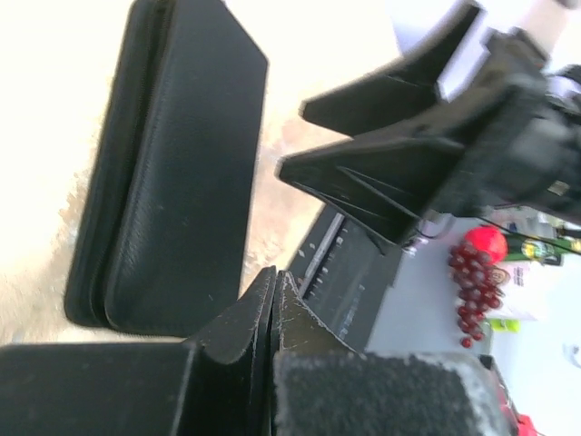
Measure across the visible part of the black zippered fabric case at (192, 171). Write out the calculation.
Actual size ≈ 10.1 cm
Edge pixels: (98, 152), (250, 183)
Size in pixels = √((250 - 98)² + (183 - 152)²) = 155 px
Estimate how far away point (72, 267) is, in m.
0.188
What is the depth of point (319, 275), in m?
0.356
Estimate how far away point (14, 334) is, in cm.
16.8
